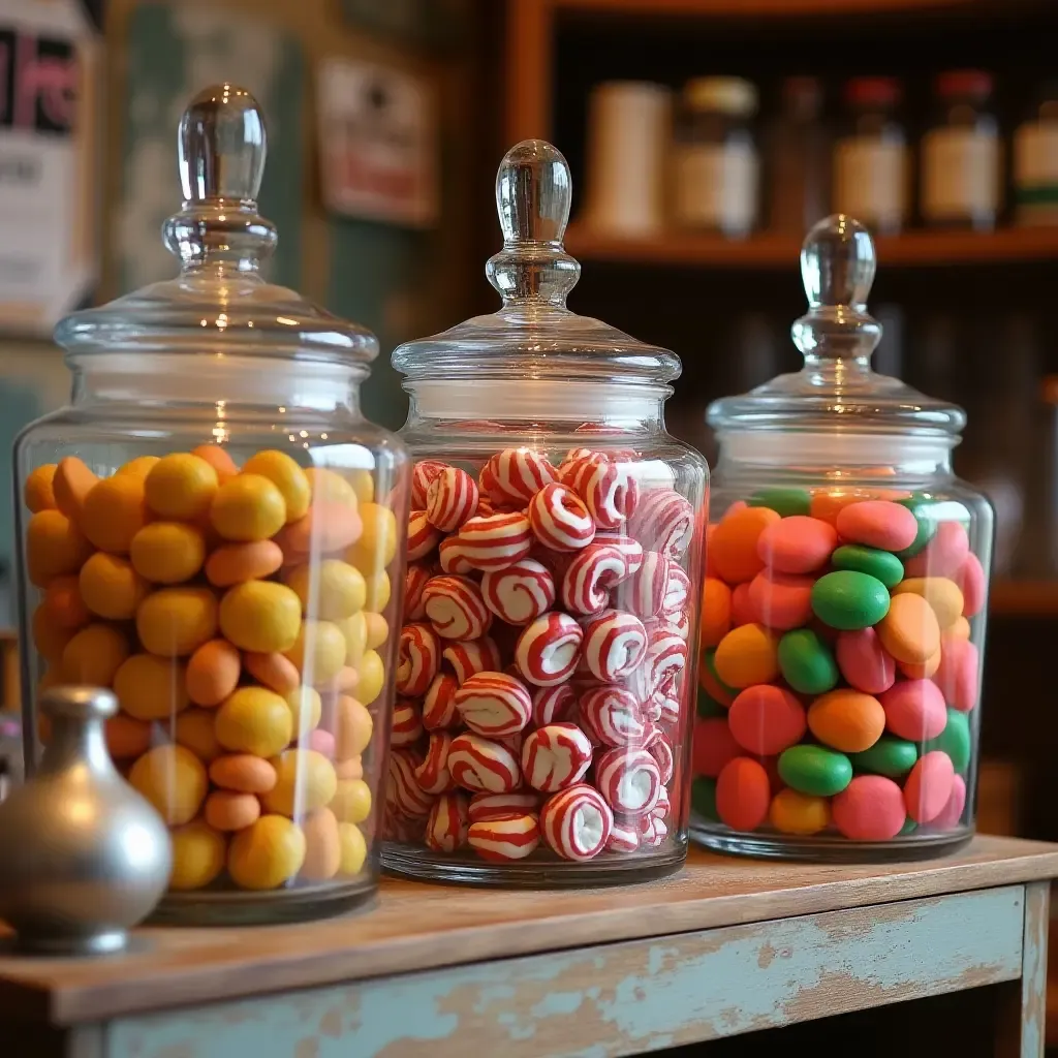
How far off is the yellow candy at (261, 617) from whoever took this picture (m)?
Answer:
0.852 m
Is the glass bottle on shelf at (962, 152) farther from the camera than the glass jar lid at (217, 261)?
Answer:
yes
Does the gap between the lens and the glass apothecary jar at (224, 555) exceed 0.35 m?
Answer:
yes
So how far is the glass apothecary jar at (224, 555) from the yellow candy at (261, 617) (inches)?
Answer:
1.0 in
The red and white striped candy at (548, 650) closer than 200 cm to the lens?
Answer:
yes
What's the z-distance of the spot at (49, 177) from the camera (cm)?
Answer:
189.2 cm
